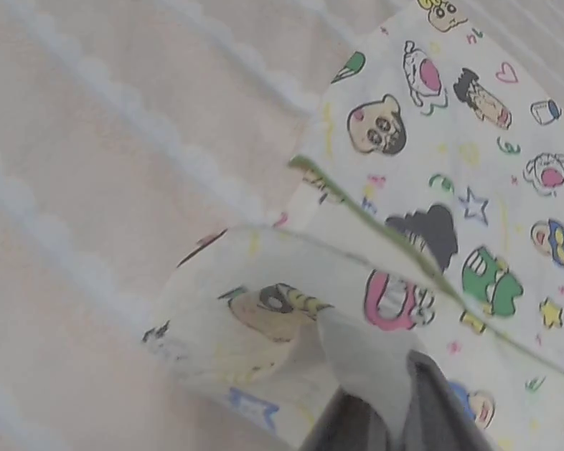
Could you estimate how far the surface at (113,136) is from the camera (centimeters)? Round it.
20 cm.

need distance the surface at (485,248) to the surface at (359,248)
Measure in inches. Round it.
Around 4 in.

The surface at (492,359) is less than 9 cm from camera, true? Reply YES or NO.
NO

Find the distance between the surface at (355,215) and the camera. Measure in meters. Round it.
Somewhere near 0.21 m.

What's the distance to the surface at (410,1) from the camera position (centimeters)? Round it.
Close to 29 cm.

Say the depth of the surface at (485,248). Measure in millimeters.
218 mm.

